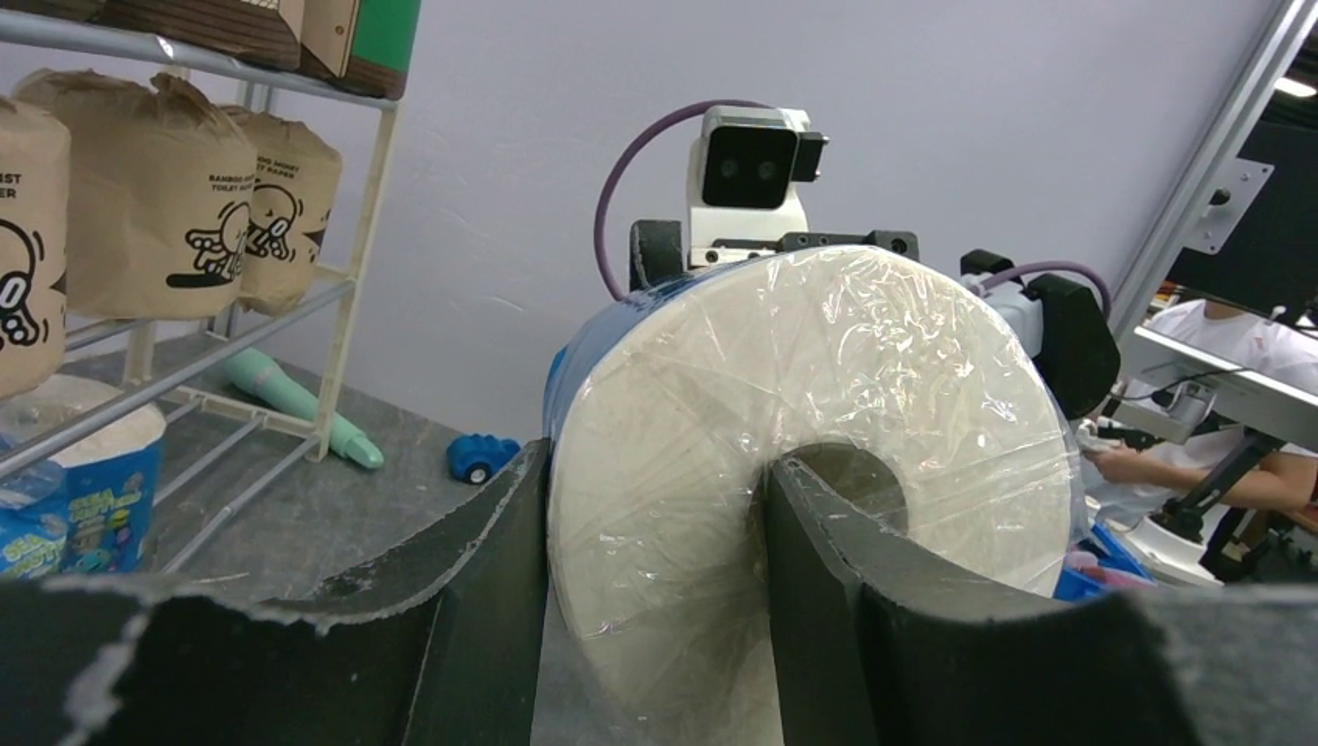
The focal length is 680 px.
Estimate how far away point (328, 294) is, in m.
0.568
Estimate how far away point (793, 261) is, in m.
0.123
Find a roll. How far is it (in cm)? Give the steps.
Pixel: (34, 135)
Edges: (34, 108), (34, 386)
Size in the image = 386 - 108 = 278 px
Real size ≈ 11.4 cm
Distance = focal length × real size / size in the image = 680 × 11.4 / 278 = 27.9 cm
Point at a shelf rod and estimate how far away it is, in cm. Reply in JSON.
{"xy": [139, 395], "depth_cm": 33.3}
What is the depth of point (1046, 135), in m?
0.709
